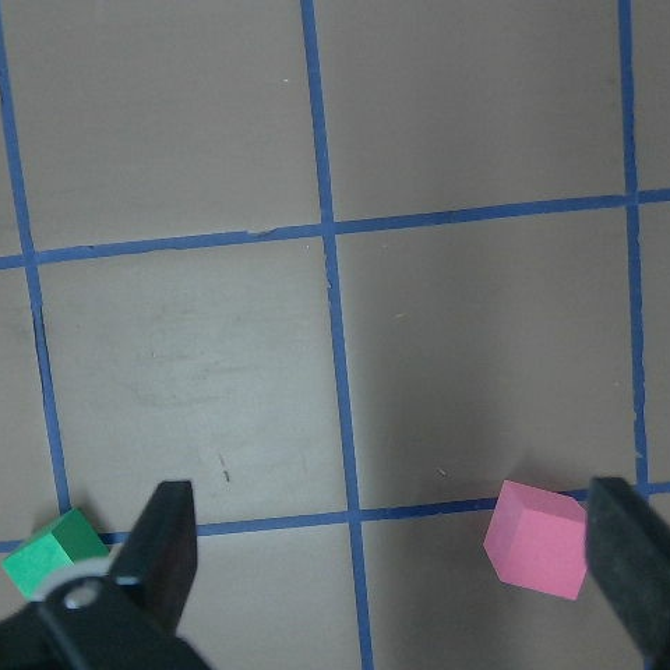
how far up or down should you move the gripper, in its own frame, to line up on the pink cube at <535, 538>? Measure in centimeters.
Down 17.0 centimeters.

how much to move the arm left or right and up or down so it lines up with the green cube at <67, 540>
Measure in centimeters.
Left 23.1 centimeters, down 19.0 centimeters.

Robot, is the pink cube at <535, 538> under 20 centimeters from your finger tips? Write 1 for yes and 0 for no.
0

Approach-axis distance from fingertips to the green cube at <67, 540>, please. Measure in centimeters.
Roughly 30.7 centimeters.

